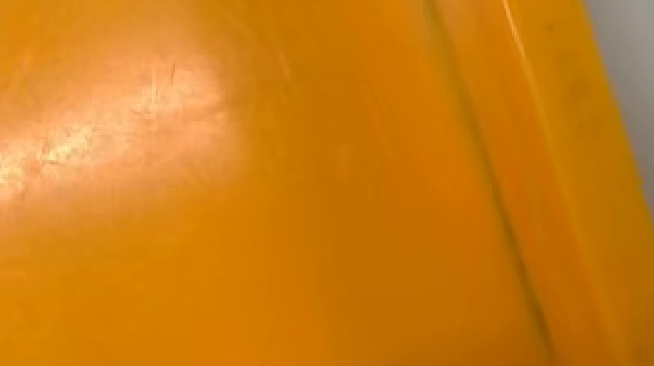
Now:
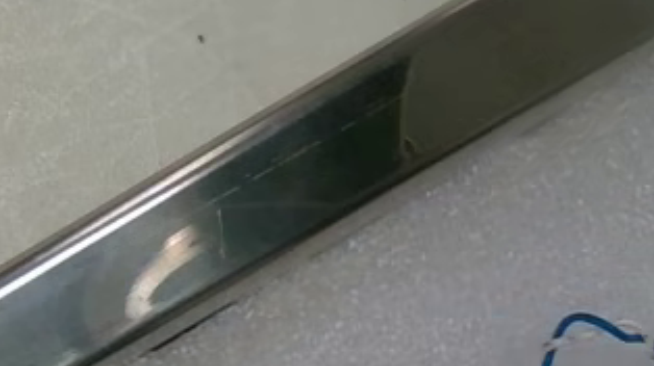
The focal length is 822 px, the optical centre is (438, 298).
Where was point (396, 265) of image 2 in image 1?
out of view
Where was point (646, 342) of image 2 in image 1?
out of view
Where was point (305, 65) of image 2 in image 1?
out of view
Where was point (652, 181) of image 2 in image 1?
out of view
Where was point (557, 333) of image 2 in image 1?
out of view
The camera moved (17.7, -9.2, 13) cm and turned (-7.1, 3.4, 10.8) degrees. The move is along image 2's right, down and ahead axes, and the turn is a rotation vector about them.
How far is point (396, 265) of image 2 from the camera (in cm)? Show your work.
Match in image 1: out of view, so can't triangulate
Depth: about 11.4 cm
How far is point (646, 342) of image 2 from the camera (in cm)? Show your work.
Match in image 1: out of view, so can't triangulate
Depth: about 12.3 cm
